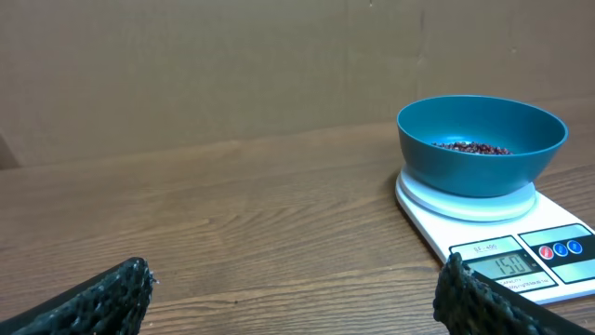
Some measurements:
How far left or right of the fingertips is the white scale at pixel (523, 242) (cm)? Just the number. Positive means right.

21.6

whats the distance to the bright-blue bowl at pixel (500, 122) from the gripper fingers
In cm, please. Just the number.

40.3

camera to the white scale at pixel (523, 242) distance pls
In cm, please. Just the number.

28.7

